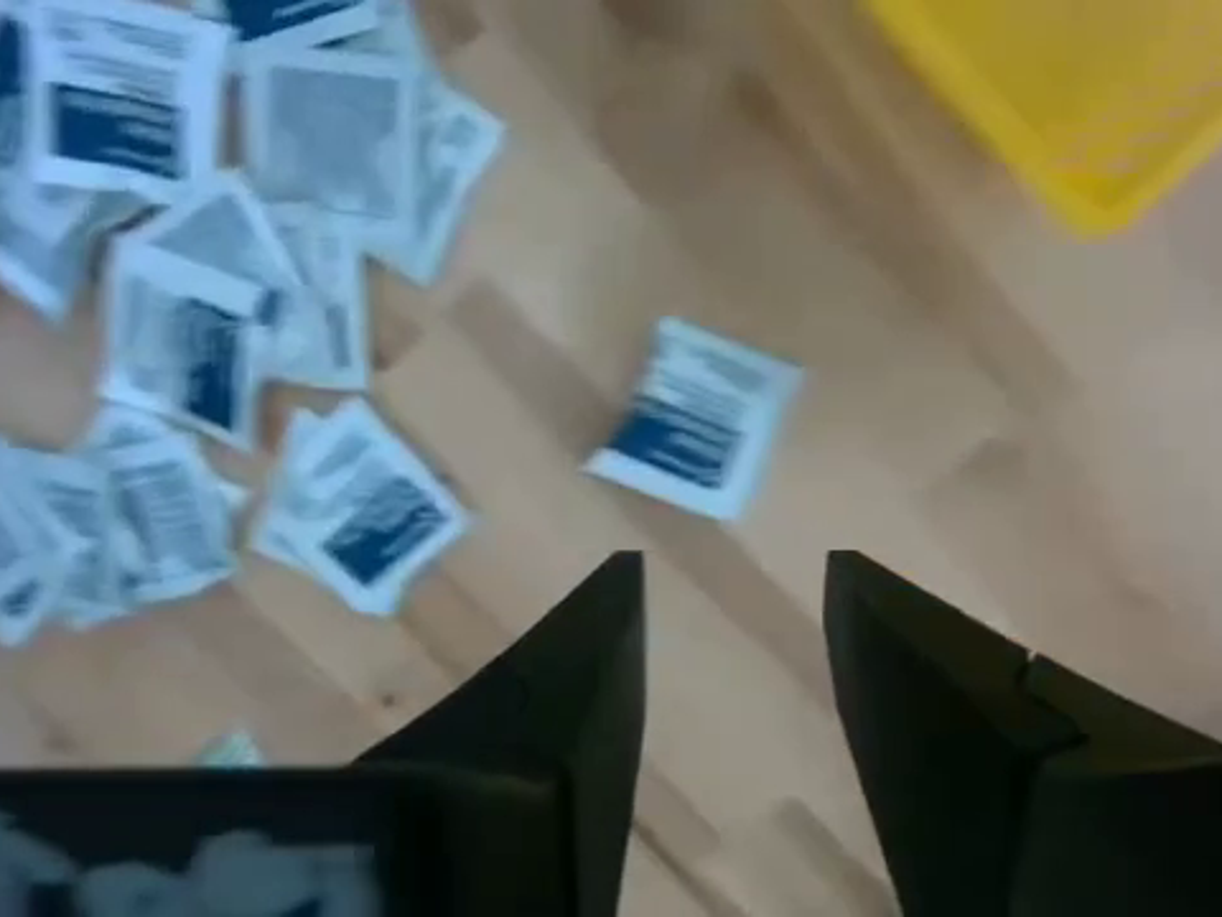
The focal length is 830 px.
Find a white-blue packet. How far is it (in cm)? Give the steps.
Pixel: (688, 449)
Edge pixels: (662, 500), (728, 339)
Size in pixels = √((728 − 662)² + (500 − 339)²) = 174 px
Physical size ≈ 5.0 cm
Depth = focal length × physical size / size in pixels = 830 × 5.0 / 174 = 23.9 cm
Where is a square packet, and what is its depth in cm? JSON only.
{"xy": [128, 59], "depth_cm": 21.5}
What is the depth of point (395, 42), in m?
0.21
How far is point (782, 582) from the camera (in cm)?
25.1
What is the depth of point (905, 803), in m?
0.08
